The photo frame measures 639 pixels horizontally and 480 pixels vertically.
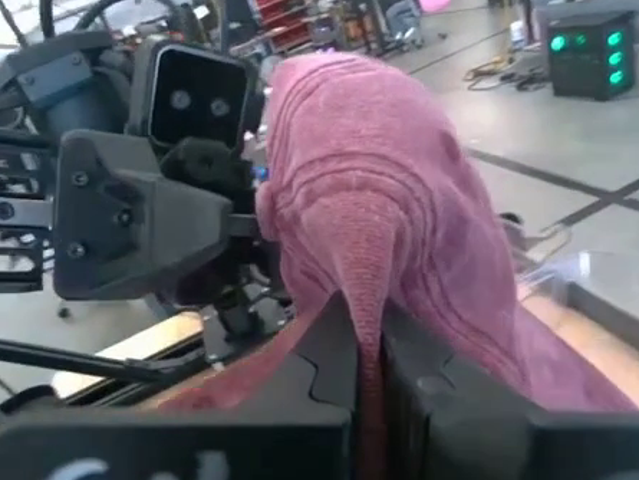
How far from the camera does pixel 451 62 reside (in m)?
4.902

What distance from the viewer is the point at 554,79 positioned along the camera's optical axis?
11.118 feet

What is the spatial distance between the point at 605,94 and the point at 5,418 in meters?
3.602

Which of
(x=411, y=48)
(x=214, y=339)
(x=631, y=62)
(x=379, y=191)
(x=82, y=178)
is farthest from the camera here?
(x=411, y=48)

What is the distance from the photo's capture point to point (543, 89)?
3532mm

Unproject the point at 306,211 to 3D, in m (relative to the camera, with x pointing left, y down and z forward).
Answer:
(0.003, -0.006, 0.108)

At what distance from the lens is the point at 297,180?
0.364 feet

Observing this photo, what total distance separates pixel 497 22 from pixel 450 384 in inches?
235.70

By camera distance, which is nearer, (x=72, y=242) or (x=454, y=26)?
(x=72, y=242)

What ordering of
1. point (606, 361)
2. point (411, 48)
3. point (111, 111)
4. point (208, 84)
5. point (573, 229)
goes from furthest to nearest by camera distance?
point (411, 48) → point (573, 229) → point (606, 361) → point (111, 111) → point (208, 84)

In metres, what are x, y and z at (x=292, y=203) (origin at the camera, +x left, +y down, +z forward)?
(0.006, -0.009, 0.112)

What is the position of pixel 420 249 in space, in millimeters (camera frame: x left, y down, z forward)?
(-23, 2, 106)

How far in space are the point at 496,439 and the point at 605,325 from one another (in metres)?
0.548

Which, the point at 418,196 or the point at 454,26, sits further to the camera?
the point at 454,26

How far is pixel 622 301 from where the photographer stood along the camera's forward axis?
493 mm

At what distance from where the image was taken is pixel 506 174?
2.629 metres

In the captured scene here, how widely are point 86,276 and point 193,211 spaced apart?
0.054m

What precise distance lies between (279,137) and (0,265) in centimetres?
12.8

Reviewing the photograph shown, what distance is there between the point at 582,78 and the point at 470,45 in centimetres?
217.2

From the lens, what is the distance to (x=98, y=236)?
163 millimetres

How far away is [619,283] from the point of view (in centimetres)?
50.9

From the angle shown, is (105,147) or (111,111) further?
(111,111)

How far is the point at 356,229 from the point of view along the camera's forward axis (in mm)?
99
